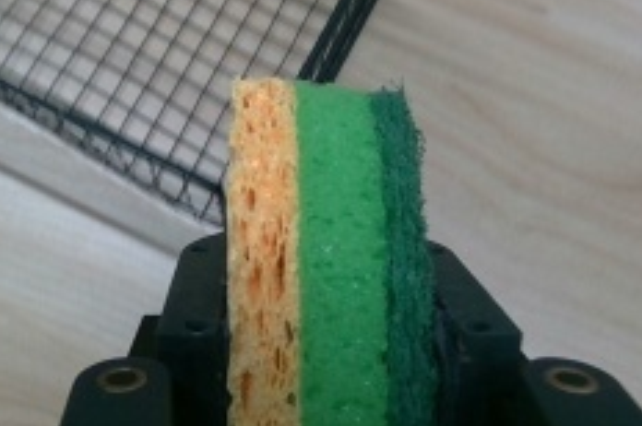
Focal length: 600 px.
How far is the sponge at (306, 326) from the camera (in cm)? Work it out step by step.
True size ≈ 2.5 cm
Edges: (229, 326), (426, 327)
Apparent size = sqrt((426 - 229)^2 + (327 - 326)^2) = 197 px
Depth = focal length * true size / apparent size = 600 * 2.5 / 197 = 7.6 cm
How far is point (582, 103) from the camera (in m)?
0.272
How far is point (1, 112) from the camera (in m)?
0.273
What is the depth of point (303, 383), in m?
0.075
